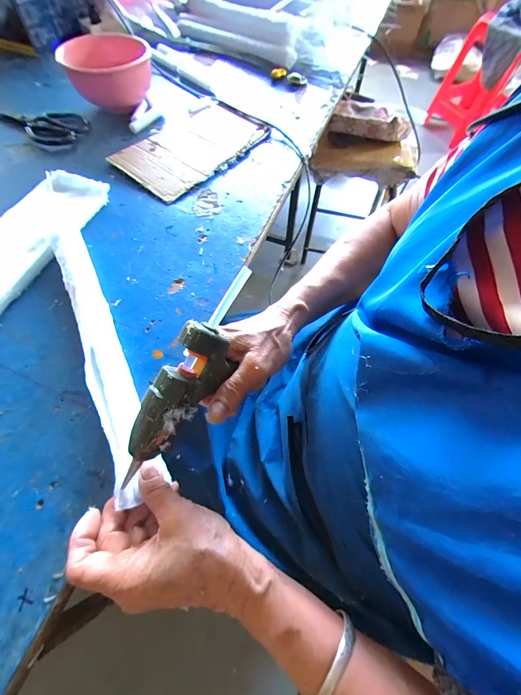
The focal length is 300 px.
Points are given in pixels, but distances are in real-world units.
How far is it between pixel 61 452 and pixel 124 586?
139 mm

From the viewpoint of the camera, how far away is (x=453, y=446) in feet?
0.428

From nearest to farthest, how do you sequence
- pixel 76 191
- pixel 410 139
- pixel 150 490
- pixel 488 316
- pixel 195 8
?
pixel 488 316
pixel 150 490
pixel 76 191
pixel 195 8
pixel 410 139

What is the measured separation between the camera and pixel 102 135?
515mm

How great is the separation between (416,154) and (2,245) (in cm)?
102.7

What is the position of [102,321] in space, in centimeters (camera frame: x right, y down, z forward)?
(-16.4, -2.8, 30.9)

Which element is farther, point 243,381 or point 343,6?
point 343,6

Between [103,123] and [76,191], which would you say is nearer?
[76,191]

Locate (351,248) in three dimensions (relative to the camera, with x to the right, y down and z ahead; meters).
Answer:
(0.099, -0.108, 0.324)

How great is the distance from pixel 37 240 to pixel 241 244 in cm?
25.1

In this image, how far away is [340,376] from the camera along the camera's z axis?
0.239 meters

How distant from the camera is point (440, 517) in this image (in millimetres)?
129

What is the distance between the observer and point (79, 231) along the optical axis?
0.380 meters

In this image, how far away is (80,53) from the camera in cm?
51.6

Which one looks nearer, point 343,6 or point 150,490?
point 150,490

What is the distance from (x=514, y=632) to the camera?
104mm

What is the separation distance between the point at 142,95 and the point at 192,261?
1.315 feet

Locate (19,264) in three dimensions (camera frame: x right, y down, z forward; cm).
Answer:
(-28.4, -9.7, 34.9)

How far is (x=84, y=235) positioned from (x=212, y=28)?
64.2cm

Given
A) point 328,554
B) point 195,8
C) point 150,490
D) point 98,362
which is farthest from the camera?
point 195,8

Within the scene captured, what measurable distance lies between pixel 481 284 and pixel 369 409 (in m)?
0.087

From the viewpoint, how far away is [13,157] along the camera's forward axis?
18.90 inches

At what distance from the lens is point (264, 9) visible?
0.644 m
